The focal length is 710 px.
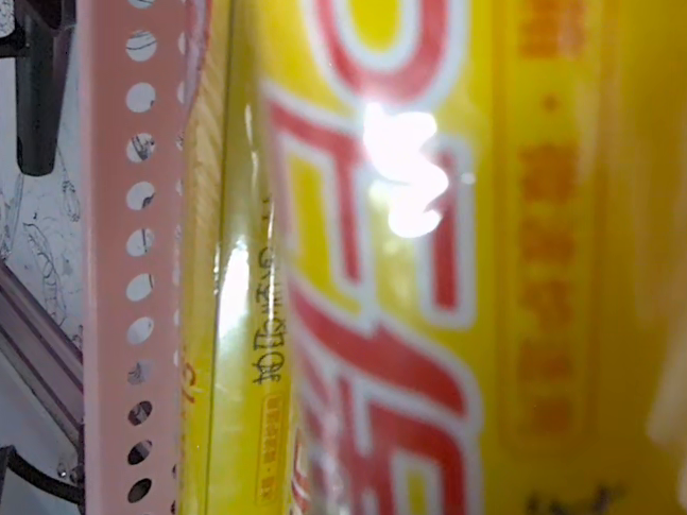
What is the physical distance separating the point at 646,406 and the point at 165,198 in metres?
0.204

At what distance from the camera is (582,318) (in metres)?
0.054

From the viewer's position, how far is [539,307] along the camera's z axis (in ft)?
0.178

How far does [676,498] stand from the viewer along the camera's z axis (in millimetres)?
62

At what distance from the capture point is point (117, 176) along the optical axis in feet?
0.767

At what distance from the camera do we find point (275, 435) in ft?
0.673

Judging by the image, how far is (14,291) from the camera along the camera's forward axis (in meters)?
0.551

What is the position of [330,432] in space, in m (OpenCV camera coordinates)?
(0.000, 0.014, 0.070)

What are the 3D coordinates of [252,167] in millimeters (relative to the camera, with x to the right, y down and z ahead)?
(-20, -21, 176)

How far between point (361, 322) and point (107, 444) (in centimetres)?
22.7

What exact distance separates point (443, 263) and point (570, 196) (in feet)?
0.036

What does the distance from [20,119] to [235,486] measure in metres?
0.296

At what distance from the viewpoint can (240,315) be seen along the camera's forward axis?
0.639 ft

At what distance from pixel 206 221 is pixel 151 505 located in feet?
0.437

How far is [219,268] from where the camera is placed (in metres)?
0.193

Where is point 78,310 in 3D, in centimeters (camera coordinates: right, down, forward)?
(-14.6, 2.3, 47.9)

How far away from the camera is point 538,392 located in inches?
2.26

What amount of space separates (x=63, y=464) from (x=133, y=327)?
30.8 centimetres
